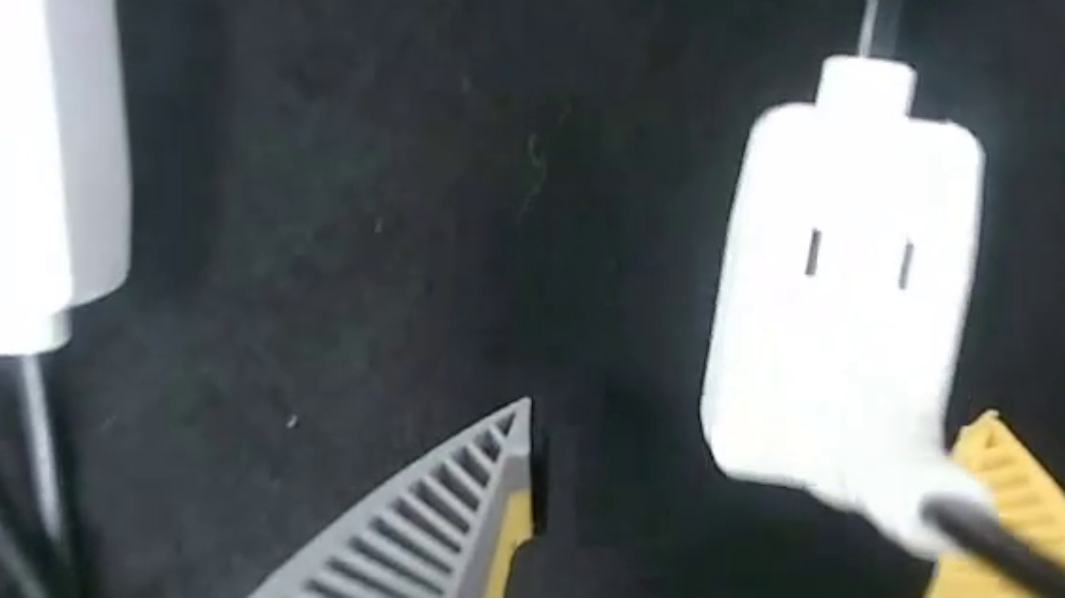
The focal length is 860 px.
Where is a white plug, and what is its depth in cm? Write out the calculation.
Pixel: (855, 214)
Endpoints: (837, 57), (847, 507)
Apparent size = sqrt((847 - 837)^2 + (507 - 57)^2) = 450 px
True size: about 5.7 cm
Depth = focal length * true size / apparent size = 860 * 5.7 / 450 = 10.9 cm
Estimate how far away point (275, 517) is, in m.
0.138
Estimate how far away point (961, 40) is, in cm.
12.9
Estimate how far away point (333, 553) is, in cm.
9.6
